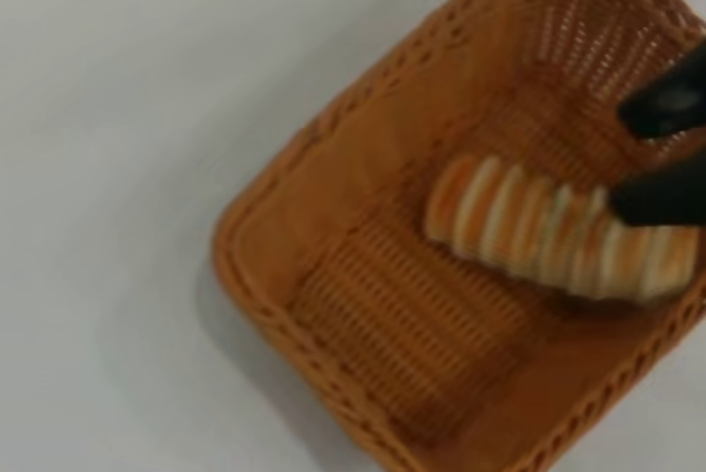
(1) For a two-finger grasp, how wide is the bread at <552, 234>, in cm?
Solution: Maybe 5 cm.
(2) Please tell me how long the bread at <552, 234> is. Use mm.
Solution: Probably 147 mm.
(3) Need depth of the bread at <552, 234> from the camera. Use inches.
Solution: The camera is 22 in from the bread at <552, 234>.
